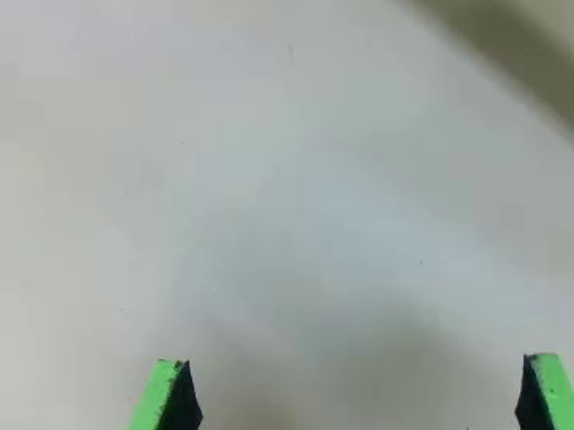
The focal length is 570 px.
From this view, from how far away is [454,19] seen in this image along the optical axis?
0.837 feet

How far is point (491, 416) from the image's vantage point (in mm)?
240

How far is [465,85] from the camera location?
9.94 inches

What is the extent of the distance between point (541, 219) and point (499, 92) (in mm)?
64

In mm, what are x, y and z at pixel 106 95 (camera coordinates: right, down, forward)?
(-84, -54, 249)

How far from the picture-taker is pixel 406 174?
0.249 meters

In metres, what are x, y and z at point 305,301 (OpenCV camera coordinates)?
(0.008, 0.037, 0.244)

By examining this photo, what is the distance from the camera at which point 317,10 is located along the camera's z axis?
254mm

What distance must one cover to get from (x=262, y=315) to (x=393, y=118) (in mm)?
105

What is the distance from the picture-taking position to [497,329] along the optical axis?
24.4 centimetres

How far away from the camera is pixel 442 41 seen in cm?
25.4

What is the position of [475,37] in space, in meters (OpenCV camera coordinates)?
(0.089, -0.086, 0.255)

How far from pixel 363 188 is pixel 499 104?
0.254ft

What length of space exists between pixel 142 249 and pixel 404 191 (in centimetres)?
11.8

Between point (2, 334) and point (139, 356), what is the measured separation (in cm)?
6.8

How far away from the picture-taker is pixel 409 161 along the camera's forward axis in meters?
0.249

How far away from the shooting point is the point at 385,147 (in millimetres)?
249

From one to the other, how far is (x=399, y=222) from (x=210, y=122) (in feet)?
0.311
